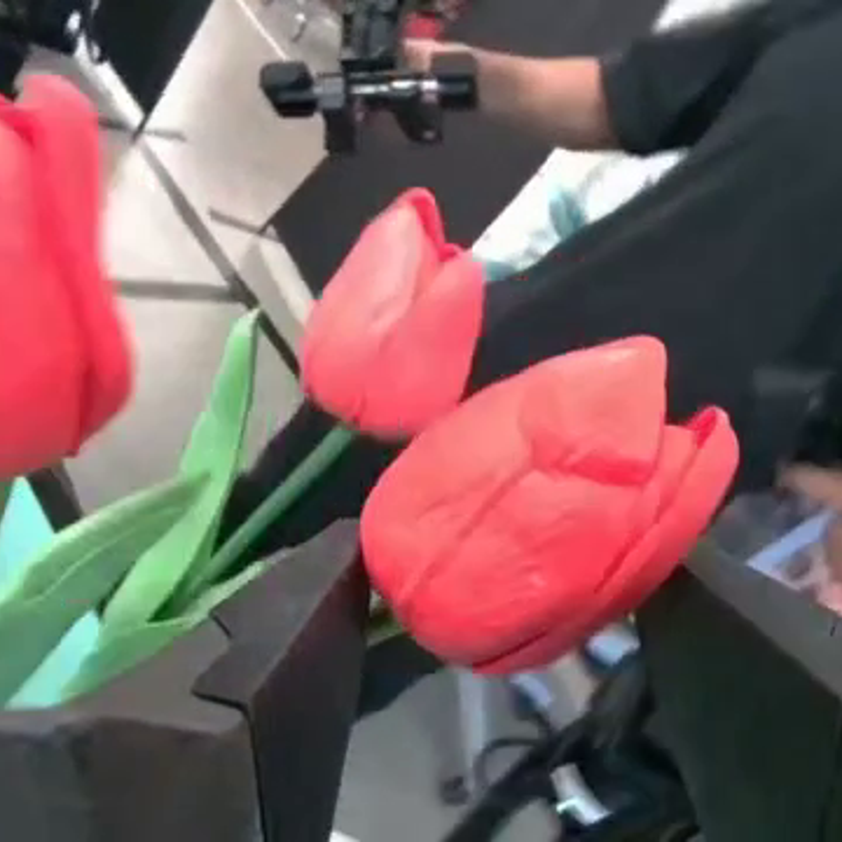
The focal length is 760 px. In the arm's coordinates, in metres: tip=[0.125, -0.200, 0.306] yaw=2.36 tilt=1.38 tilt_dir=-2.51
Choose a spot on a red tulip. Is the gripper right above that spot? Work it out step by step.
Red tulip: at (541, 506)
Where the gripper would land: below the picture
Gap right in the picture: about -0.013 m
Gap up in the picture: about -0.015 m, after correcting for the viewing angle (in raw pixels, the point is above the landing spot)
Picture right, in the arm's axes = (cos(yaw), sin(yaw)) = (cos(2.36), sin(2.36)) = (-0.710, 0.704)
Picture up, in the arm's axes = (-sin(yaw), cos(yaw)) = (-0.704, -0.710)
Move = gap right * picture right + gap up * picture up = -0.013 * (-0.710, 0.704) + (-0.015) * (-0.704, -0.710) = (0.020, 0.001) m
Goal = tip + move = (0.125, -0.200) + (0.020, 0.001) = (0.145, -0.199) m
Length of the move = sqrt(0.020^2 + 0.001^2) = 0.02002 m
Lined up (within 0.02 m)? 0.02002 >= 0.02, so no
